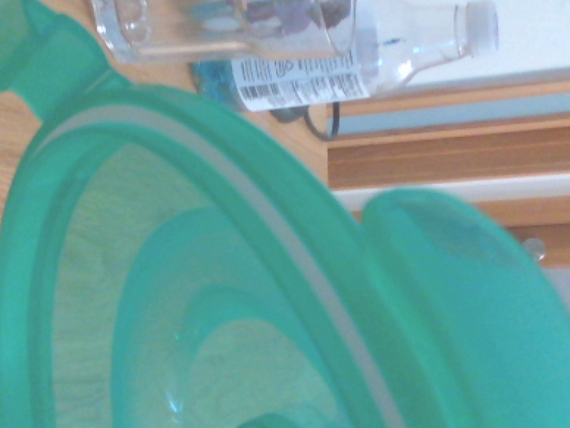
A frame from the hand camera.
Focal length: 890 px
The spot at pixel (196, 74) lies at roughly six hundred twenty-two millimetres from the camera.
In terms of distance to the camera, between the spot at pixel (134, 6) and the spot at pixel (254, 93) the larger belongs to the spot at pixel (254, 93).
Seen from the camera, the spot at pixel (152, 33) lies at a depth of four hundred ninety-six millimetres.
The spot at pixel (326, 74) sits five hundred ninety-one millimetres from the camera.
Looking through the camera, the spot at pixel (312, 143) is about eight hundred ninety-five millimetres away.
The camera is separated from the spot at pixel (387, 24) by five hundred eighty-three millimetres.
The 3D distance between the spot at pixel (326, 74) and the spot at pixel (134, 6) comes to one hundred fifty-one millimetres.
